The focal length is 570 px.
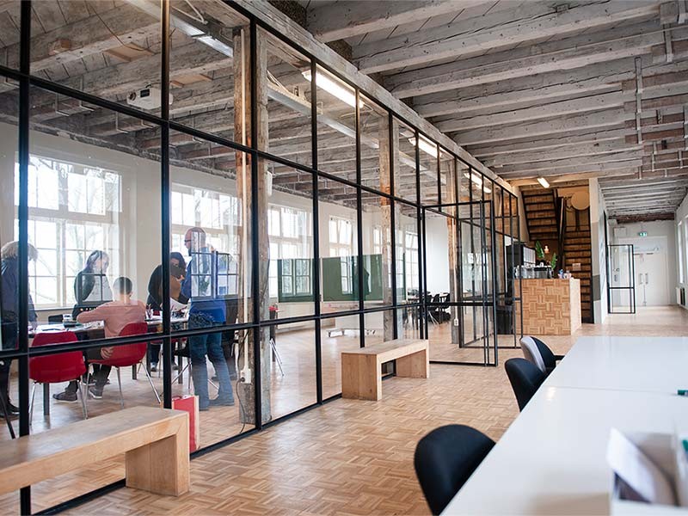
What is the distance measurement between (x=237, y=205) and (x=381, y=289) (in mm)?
2989

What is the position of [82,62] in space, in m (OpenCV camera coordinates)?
(-1.56, -1.16, 3.39)

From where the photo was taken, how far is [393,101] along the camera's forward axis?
7.68 metres

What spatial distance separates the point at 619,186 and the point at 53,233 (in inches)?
644

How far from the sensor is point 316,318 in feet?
18.4

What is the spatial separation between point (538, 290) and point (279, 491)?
9926 millimetres

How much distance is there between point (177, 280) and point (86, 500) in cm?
150

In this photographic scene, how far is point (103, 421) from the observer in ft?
10.4

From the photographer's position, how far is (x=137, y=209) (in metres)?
3.74

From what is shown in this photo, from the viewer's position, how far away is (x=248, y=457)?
3.96 meters

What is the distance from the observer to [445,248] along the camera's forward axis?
9656 millimetres

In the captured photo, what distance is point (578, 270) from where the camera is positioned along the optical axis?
15.8 m

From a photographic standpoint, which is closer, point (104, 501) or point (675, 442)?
point (675, 442)

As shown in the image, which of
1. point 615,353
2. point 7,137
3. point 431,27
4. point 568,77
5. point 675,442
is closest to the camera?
point 675,442

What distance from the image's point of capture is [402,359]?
7.19 metres

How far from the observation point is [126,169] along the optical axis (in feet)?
12.2

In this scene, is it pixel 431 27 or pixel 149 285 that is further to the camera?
pixel 431 27

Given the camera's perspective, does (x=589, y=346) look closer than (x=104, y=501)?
No

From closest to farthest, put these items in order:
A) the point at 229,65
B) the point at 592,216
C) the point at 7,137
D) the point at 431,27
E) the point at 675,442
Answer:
the point at 675,442
the point at 7,137
the point at 229,65
the point at 431,27
the point at 592,216

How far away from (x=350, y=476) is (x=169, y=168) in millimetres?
2398

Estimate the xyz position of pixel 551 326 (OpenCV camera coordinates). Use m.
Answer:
(4.30, 1.42, 11.81)

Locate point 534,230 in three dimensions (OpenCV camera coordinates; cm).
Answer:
(614, -90, 1839)

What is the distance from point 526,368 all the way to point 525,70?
16.6 feet
